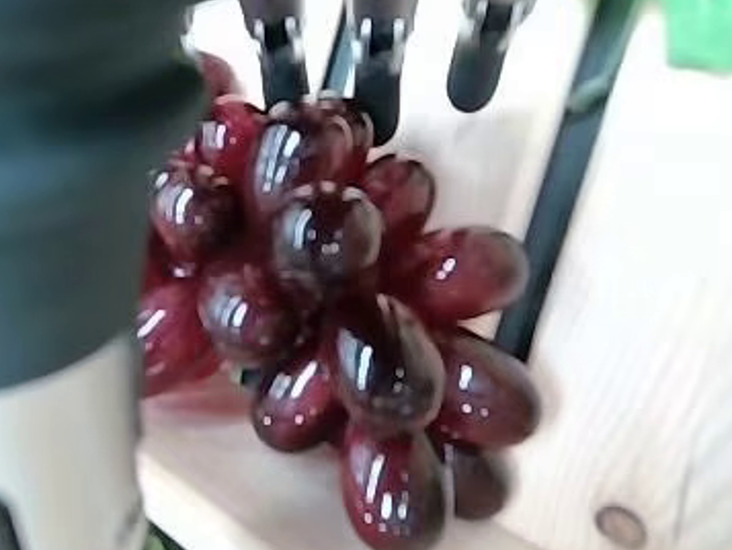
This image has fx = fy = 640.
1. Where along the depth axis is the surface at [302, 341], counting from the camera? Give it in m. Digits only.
0.158
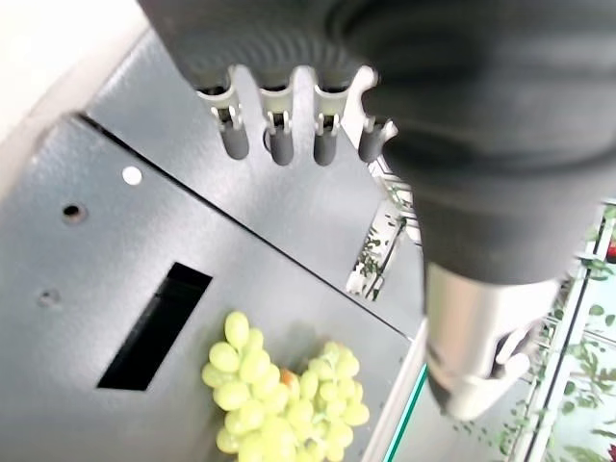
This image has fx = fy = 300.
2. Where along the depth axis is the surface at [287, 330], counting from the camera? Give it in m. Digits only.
0.320
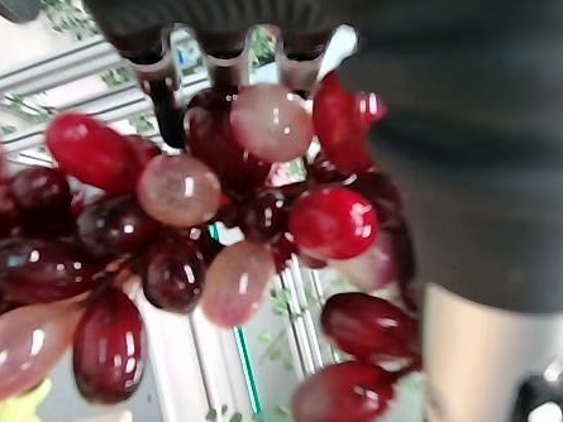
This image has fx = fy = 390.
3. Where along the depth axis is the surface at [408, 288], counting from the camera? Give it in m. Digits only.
0.131
